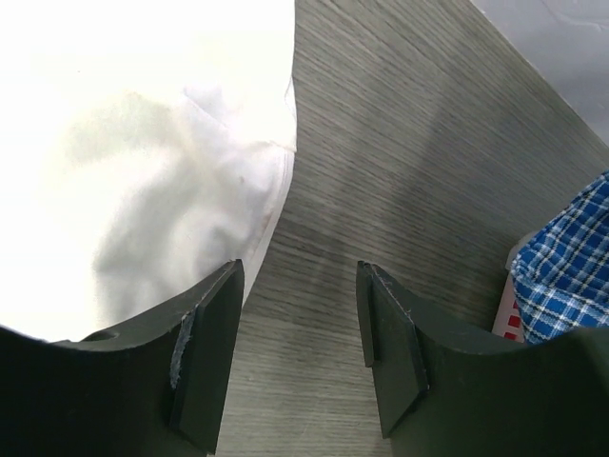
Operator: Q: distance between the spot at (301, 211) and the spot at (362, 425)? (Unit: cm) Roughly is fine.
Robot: About 12 centimeters.
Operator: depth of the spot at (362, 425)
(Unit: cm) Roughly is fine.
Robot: Its depth is about 20 centimeters.
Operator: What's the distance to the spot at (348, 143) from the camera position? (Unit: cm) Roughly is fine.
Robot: 18 centimeters, roughly.
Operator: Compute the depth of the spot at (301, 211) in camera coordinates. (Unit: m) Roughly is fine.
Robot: Estimated at 0.17 meters.
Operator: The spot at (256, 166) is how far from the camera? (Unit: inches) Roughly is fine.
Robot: I'd estimate 6 inches.
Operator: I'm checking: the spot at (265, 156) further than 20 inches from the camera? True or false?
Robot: False
